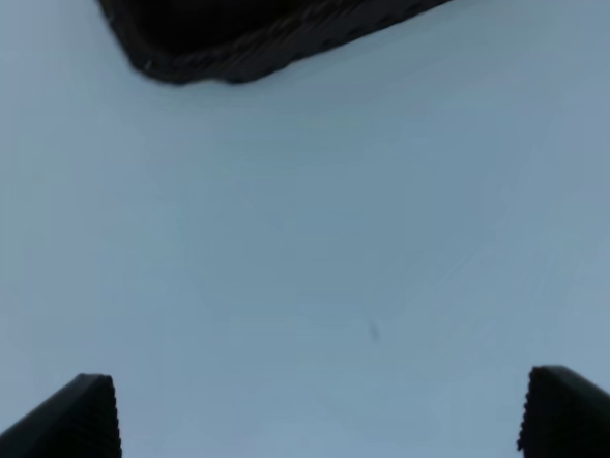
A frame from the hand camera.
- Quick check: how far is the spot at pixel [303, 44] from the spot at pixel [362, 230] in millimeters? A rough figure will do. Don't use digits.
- one hundred thirty millimetres
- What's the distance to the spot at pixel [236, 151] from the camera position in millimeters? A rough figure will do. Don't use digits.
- four hundred fifty millimetres
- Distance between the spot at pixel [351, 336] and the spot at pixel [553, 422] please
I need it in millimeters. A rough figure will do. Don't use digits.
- three hundred twenty-eight millimetres
